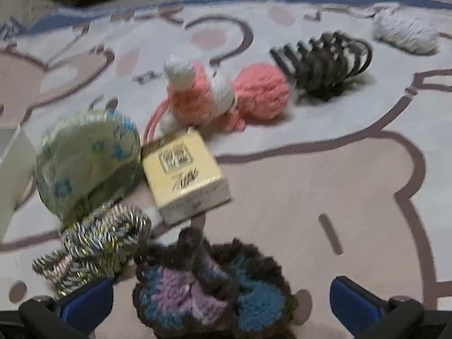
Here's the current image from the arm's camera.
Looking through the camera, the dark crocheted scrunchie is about 16.3 cm away.
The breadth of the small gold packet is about 5.3 cm.
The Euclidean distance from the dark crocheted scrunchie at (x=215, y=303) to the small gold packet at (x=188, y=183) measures 10.1 cm.
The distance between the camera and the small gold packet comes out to 23.9 cm.
